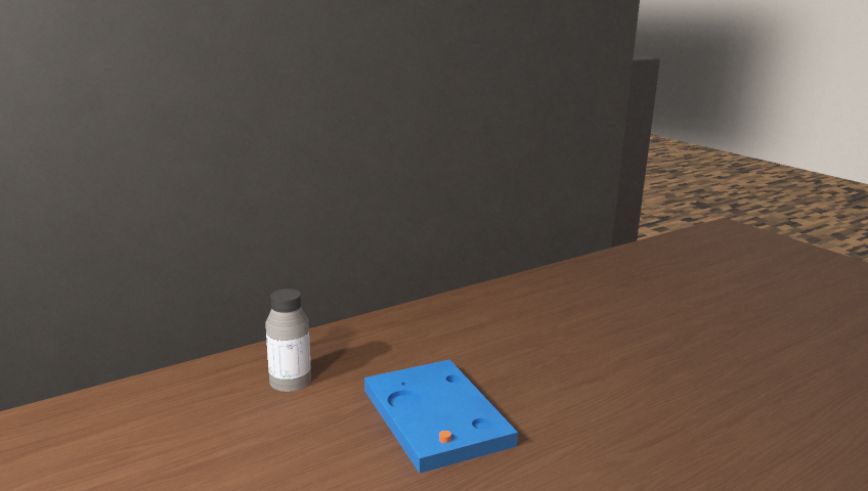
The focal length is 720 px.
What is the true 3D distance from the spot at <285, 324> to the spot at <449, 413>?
19.0 cm
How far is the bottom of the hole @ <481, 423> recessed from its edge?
0.5 cm
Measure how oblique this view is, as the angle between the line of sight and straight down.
69°
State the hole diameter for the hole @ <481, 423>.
1.9 cm
